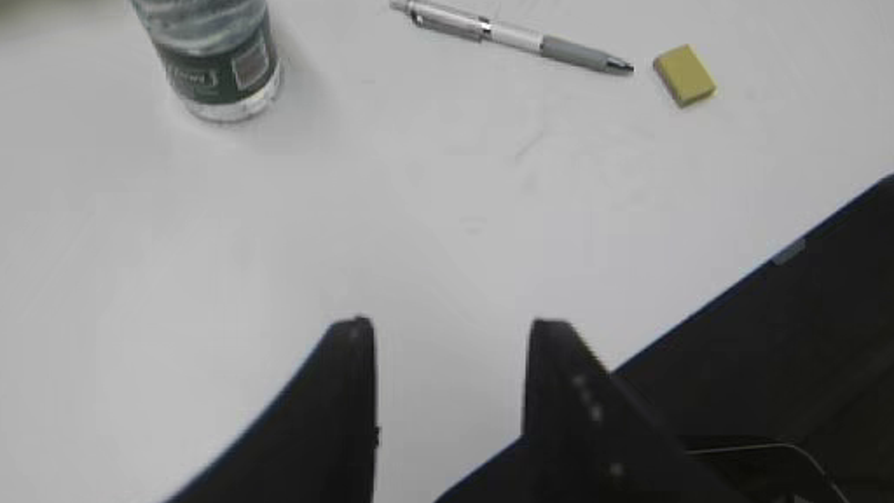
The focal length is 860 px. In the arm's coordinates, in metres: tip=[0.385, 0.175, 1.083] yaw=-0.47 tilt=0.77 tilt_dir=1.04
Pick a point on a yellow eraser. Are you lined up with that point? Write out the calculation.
Yellow eraser: at (681, 68)
Going straight down, the gripper lands at: (396, 471)
Offset right in the image ≈ 0.158 m
Offset up in the image ≈ 0.218 m
Image right, in the arm's axes = (cos(yaw), sin(yaw)) = (cos(-0.47), sin(-0.47)) = (0.892, -0.453)
Image up, in the arm's axes = (-sin(yaw), cos(yaw)) = (0.453, 0.892)
Move = offset right × image right + offset up × image up = 0.158 × (0.892, -0.453) + 0.218 × (0.453, 0.892) = (0.240, 0.123) m
New position = tip + move = (0.385, 0.175) + (0.240, 0.123) = (0.625, 0.298) m
Distance to move = √(0.240² + 0.123²) = 0.270 m
Lined up (within 0.02 m)? 0.270 ≥ 0.02, so no
